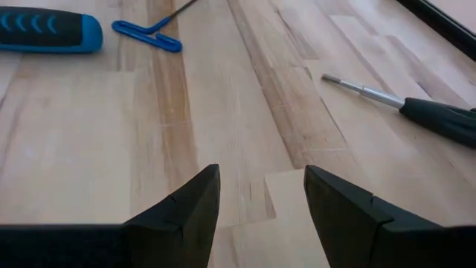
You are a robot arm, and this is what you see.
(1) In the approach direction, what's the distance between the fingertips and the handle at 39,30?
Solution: Around 110 millimeters forward.
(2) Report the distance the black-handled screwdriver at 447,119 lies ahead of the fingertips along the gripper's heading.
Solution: 111 millimeters.
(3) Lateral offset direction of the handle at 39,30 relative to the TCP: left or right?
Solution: My answer: left.
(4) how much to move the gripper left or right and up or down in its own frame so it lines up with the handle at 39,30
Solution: Shift 171 millimeters left and 67 millimeters up.
